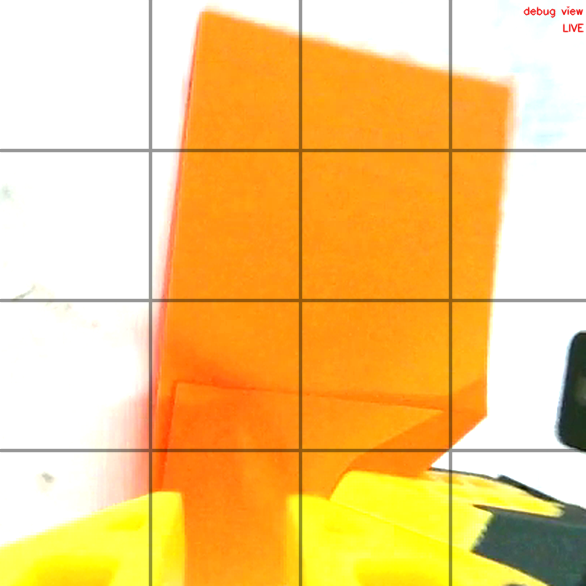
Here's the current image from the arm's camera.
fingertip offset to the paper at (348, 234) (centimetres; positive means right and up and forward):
(3, 2, 9)
